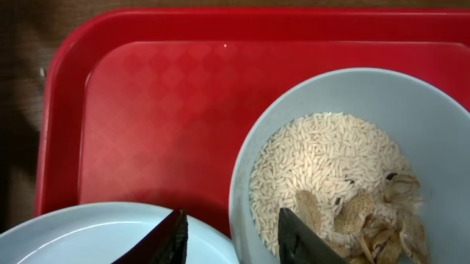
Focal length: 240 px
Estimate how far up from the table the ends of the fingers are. Approximately 4.6 centimetres.
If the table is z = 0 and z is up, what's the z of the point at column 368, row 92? Approximately 1.8 centimetres.
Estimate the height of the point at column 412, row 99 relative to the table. Approximately 2.2 centimetres.
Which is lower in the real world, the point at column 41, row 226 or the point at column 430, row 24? The point at column 430, row 24.
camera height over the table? Approximately 14.4 centimetres.
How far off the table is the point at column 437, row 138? Approximately 1.8 centimetres.
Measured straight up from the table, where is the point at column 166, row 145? Approximately 0.0 centimetres.
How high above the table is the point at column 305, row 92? Approximately 2.2 centimetres.
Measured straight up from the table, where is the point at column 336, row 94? Approximately 1.5 centimetres.
